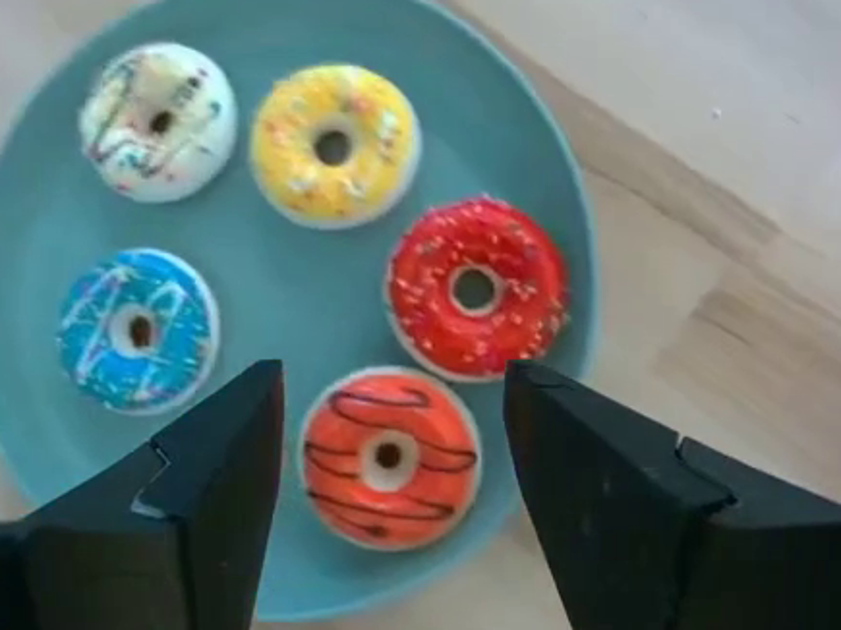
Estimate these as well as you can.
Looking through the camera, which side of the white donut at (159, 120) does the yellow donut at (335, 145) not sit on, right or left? left
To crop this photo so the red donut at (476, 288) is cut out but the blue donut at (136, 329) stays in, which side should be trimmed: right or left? right
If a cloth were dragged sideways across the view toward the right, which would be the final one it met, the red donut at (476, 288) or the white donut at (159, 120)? the red donut
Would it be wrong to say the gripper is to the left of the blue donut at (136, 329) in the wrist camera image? yes
